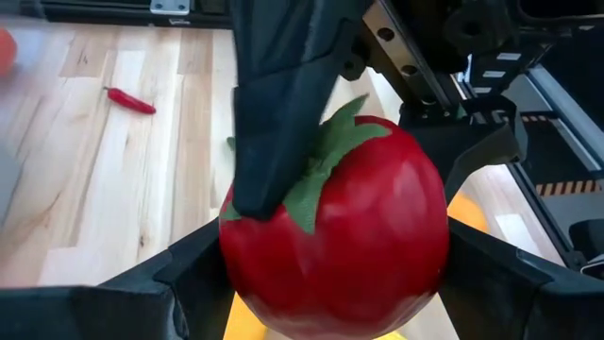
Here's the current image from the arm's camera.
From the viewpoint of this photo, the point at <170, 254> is 0.073 m away.
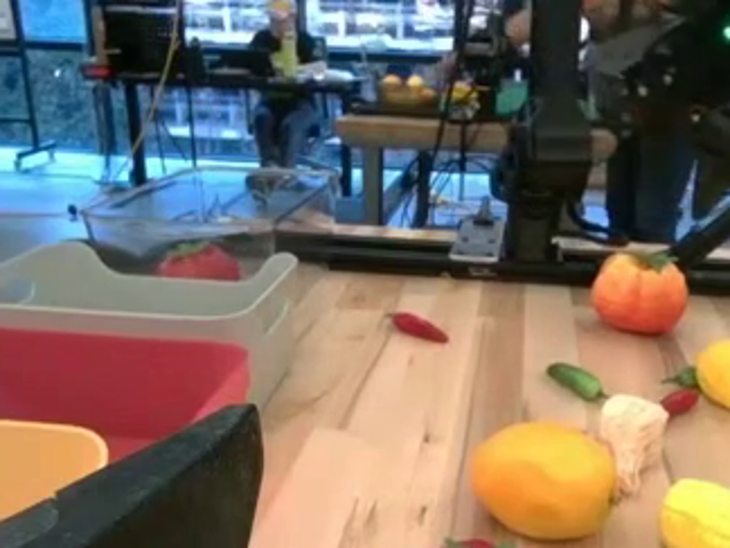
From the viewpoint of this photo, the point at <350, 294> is 0.708 m away.
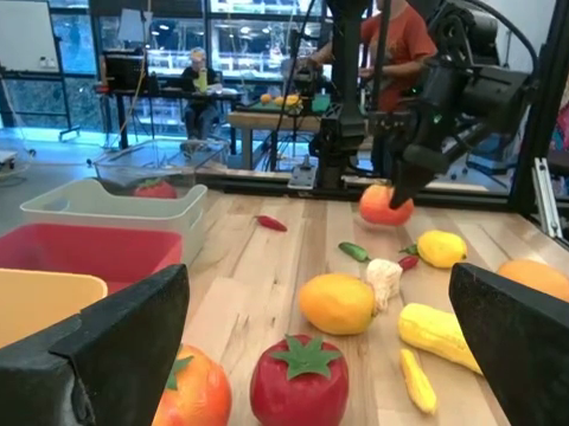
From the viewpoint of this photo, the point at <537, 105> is 0.661 m away.
